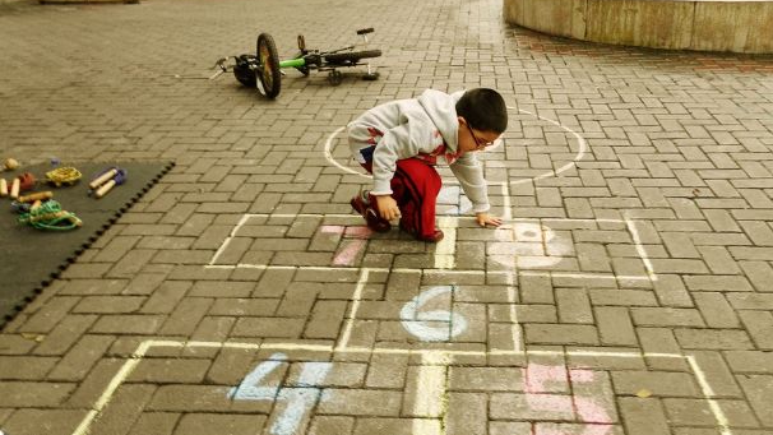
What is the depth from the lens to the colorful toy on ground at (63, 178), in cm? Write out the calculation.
Edge pixels: (45, 178), (82, 174)
True span across the view: about 26.8 cm
Span in the image = sqrt((82 - 45)^2 + (178 - 174)^2) = 37 px
Focal length: about 690 px
Distance from the camera = focal length * true span / span in the image = 690 * 26.8 / 37 = 499.8 cm
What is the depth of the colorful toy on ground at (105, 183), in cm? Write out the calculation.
Edge pixels: (89, 193), (125, 170)
True span across the view: about 30.3 cm
Span in the image = sqrt((125 - 89)^2 + (193 - 170)^2) = 43 px
Distance from the camera = focal length * true span / span in the image = 690 * 30.3 / 43 = 486.2 cm
